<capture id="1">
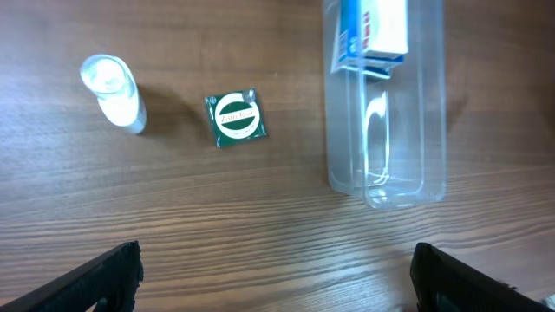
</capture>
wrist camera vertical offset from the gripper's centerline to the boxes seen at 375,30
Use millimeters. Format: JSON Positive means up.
{"up_mm": 60}

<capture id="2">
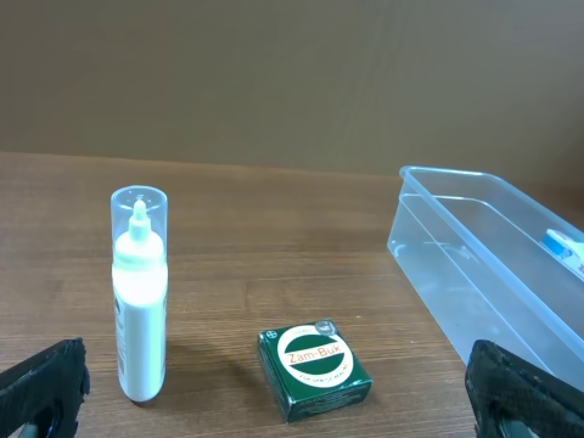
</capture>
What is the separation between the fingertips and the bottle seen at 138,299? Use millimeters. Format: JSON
{"estimate_mm": 139}

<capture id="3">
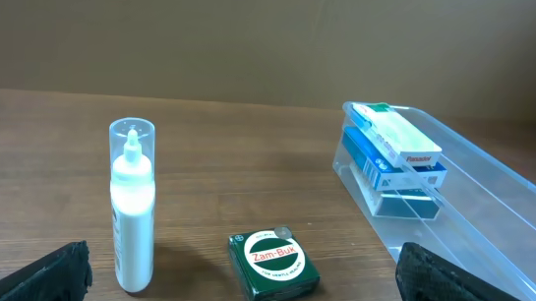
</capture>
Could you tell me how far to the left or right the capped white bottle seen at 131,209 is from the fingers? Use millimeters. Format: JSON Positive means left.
{"left_mm": 76}

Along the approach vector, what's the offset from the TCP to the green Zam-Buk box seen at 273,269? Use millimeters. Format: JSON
{"estimate_mm": 128}

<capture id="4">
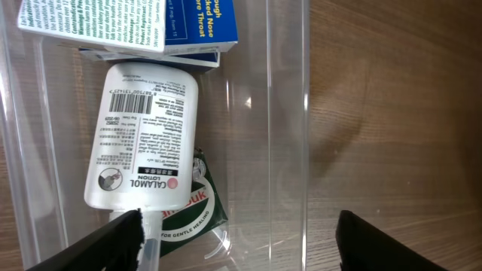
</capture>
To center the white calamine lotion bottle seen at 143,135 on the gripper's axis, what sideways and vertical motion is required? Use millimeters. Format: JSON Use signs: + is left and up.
{"left_mm": 60, "up_mm": 6}

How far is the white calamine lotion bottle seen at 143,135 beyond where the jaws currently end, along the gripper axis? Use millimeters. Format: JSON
{"estimate_mm": 64}

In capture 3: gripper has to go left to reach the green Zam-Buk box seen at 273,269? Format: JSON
{"estimate": false}

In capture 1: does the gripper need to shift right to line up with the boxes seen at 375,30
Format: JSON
{"estimate": true}

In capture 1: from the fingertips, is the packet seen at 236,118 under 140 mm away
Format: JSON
{"estimate": false}

